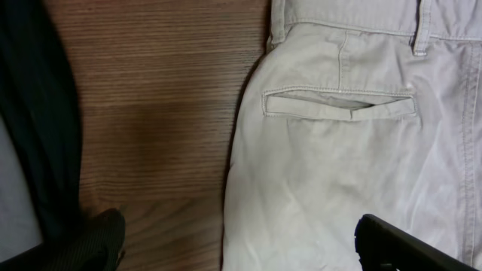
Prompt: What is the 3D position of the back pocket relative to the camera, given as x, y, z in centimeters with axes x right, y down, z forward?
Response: (6.0, -3.1, 22.6)

